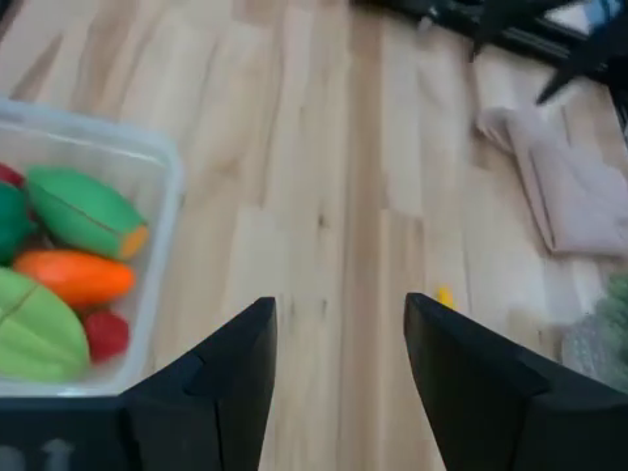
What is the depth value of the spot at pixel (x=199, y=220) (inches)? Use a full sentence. The camera sees the spot at pixel (x=199, y=220) at a depth of 13.3 inches.
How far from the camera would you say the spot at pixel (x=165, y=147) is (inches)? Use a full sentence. In this image, the depth of the spot at pixel (x=165, y=147) is roughly 10.9 inches.
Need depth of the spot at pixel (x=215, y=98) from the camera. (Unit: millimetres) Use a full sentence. Seen from the camera, the spot at pixel (x=215, y=98) lies at a depth of 394 millimetres.
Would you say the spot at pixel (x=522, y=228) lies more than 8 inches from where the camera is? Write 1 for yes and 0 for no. 1
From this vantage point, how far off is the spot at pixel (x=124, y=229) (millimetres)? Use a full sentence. Seen from the camera, the spot at pixel (x=124, y=229) lies at a depth of 268 millimetres.
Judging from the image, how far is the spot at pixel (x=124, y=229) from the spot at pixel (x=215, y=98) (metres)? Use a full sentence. Measured in 3D, the distance from the spot at pixel (x=124, y=229) to the spot at pixel (x=215, y=98) is 0.179 metres.
